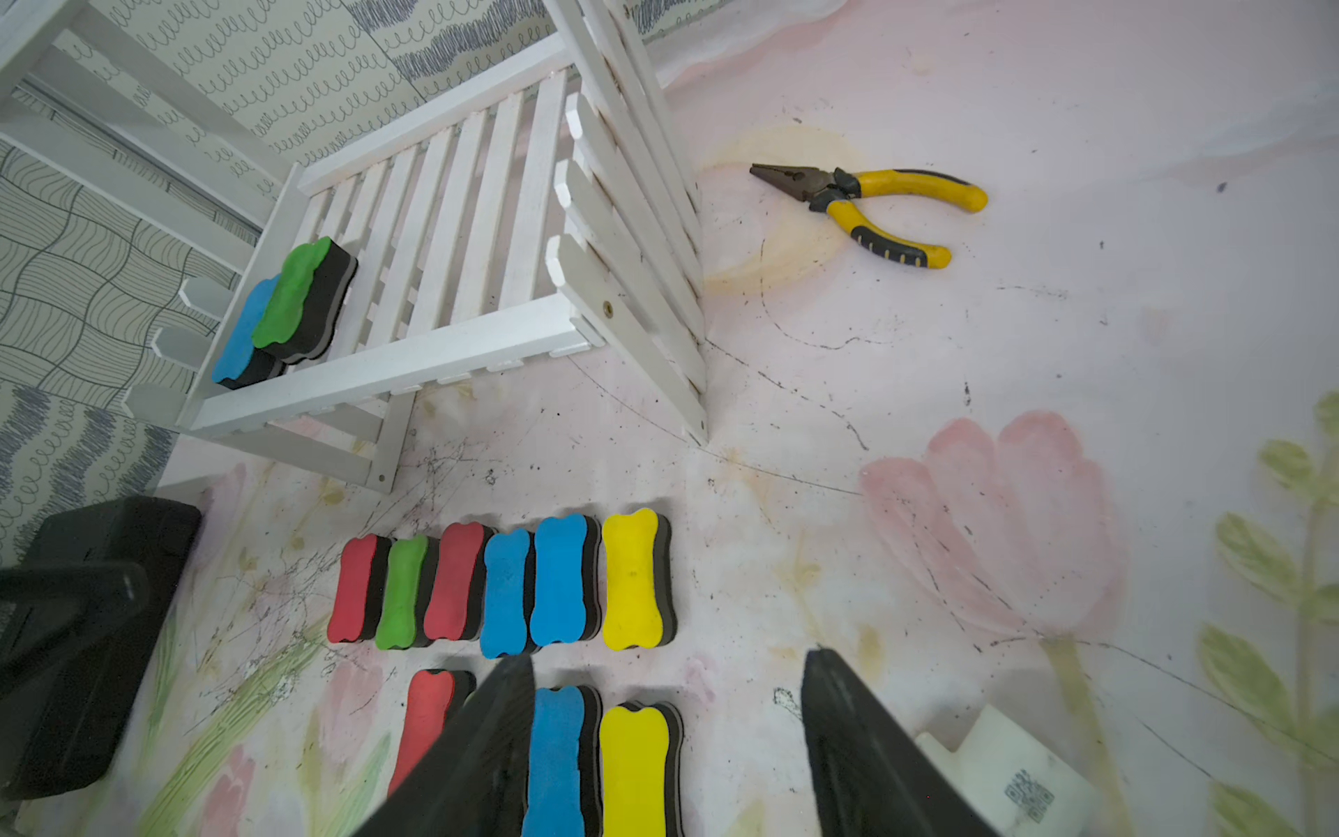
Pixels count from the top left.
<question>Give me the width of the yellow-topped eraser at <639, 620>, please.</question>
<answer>~3.5 cm</answer>
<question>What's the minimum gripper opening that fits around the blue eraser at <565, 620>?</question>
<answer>~3.9 cm</answer>
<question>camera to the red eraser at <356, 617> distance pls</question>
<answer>~34.0 cm</answer>
